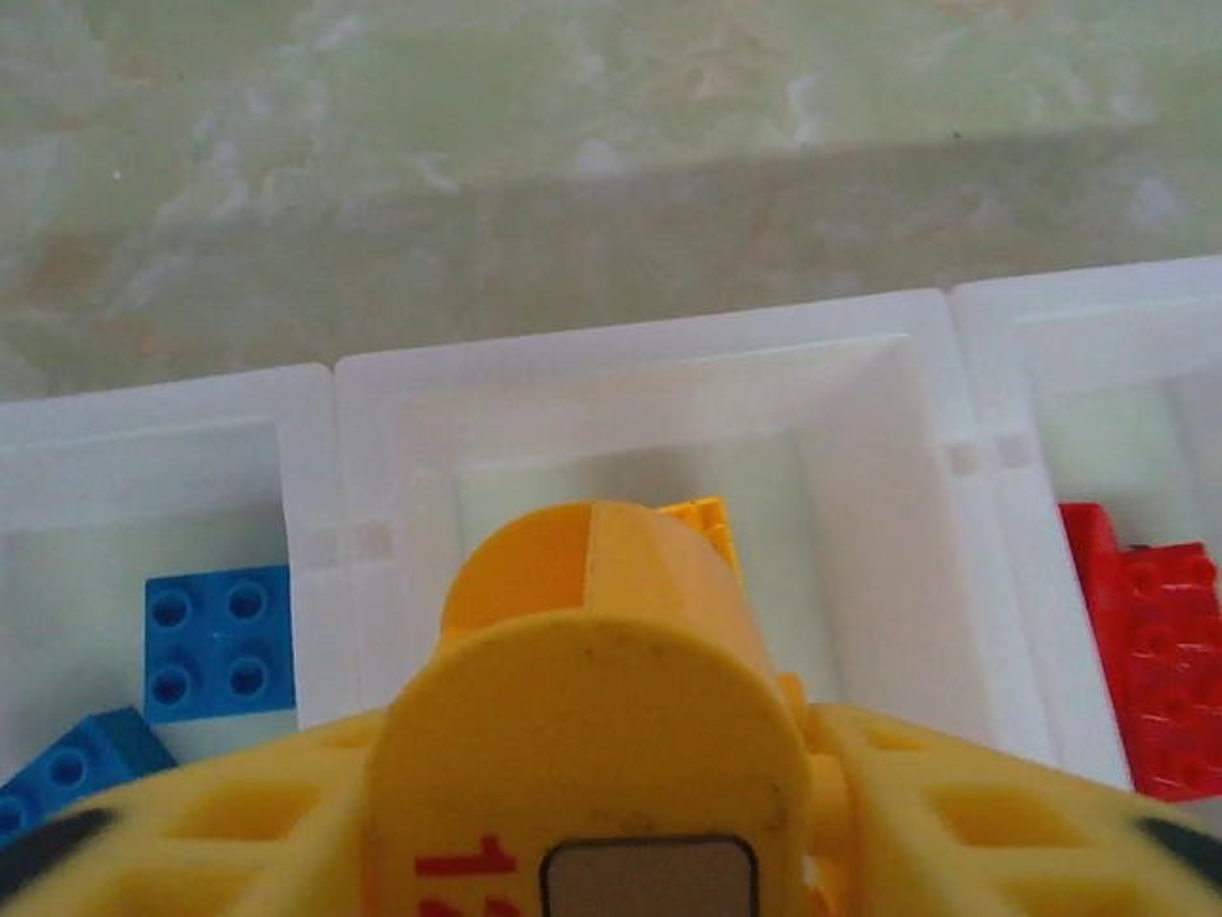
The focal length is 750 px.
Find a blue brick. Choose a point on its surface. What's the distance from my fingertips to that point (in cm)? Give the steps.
Where the fingertips would meet: pixel (619, 692), depth ≈ 9.5 cm
Blue brick: pixel (218, 629), depth ≈ 16.5 cm
Ahead = object depth - fingertip depth = 16.5 - 9.5 = 7.0 cm
Right of the fingertips ≈ -8.8 cm
Down from the fingertips ≈ 0.8 cm
Total distance = √(ahead² + right² + down²) = √(7.0² + (-8.8)² + 0.8²) = 11.3 cm
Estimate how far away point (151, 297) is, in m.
0.22
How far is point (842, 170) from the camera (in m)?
0.24
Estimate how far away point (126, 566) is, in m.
0.20
